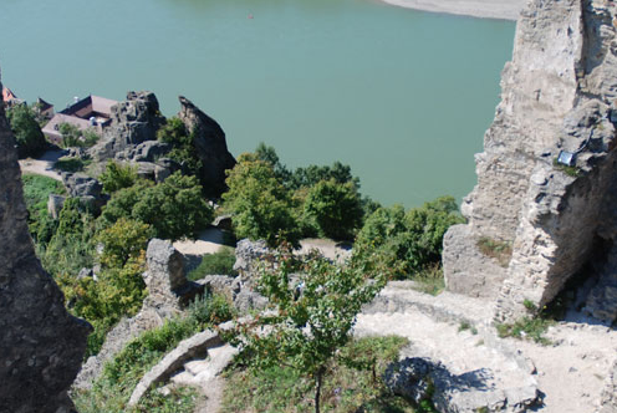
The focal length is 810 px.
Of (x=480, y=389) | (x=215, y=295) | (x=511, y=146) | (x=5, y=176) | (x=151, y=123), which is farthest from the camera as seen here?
(x=151, y=123)

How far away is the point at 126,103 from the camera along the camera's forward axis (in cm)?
3032

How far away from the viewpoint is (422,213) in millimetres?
16160

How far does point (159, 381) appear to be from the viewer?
28.8 feet

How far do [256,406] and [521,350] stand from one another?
9.08ft

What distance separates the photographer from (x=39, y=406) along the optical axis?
5.46 m

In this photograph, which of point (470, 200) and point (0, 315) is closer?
point (0, 315)

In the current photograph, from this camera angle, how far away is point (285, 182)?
2635 centimetres

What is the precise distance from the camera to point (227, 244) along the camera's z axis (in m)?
23.5

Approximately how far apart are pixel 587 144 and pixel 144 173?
68.7 feet

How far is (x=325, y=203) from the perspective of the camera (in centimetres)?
2147

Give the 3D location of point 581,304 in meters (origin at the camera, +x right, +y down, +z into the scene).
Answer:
(3.02, 1.08, 8.87)

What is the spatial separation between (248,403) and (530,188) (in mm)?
3633

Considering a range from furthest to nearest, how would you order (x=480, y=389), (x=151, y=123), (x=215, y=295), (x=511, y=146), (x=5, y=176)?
1. (x=151, y=123)
2. (x=215, y=295)
3. (x=511, y=146)
4. (x=480, y=389)
5. (x=5, y=176)

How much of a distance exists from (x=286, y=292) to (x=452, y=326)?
2.63 meters

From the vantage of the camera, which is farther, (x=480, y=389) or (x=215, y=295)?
(x=215, y=295)

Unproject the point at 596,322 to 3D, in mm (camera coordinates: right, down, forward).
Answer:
(3094, 1250, 8608)

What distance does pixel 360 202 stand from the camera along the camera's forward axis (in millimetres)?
22851

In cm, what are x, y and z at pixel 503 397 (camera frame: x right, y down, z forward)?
(179, 176, 737)

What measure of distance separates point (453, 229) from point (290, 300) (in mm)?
4002

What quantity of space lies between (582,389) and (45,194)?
24.5 metres

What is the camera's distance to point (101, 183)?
26.8 metres

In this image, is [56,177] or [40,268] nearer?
[40,268]
